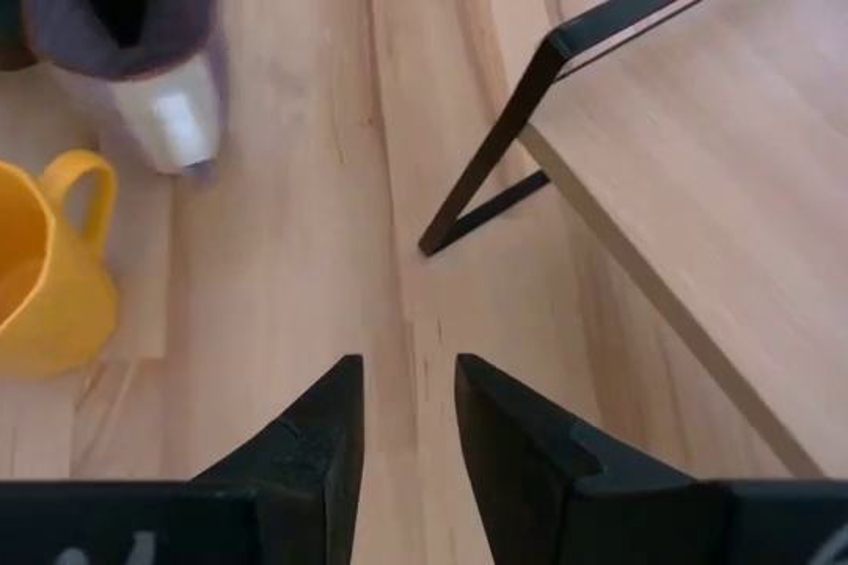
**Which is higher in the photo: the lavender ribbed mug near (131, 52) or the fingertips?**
the lavender ribbed mug near (131, 52)

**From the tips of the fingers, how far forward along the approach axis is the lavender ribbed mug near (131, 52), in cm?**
around 18.9cm

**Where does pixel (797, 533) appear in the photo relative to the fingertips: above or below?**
below

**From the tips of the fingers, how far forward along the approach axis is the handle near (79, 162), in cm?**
around 14.1cm

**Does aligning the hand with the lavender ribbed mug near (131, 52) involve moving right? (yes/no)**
no

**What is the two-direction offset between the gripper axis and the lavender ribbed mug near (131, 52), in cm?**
left: 13.2cm; up: 7.7cm

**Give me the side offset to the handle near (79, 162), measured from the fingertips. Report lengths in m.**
left: 0.143m

